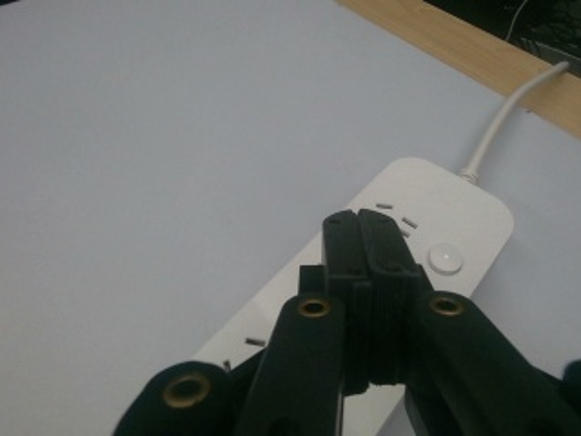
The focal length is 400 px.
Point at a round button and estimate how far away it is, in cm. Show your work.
Position in the image: (445, 258)
Edges: (429, 259), (462, 259)
Apparent span = 462 - 429 = 33 px
Physical span ~ 1.4 cm
Distance = focal length * physical span / apparent span = 400 * 1.4 / 33 = 17.0 cm
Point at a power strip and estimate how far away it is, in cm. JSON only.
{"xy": [454, 220], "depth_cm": 17.9}
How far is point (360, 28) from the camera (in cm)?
33.9
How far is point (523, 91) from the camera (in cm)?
26.1
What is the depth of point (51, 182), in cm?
23.6
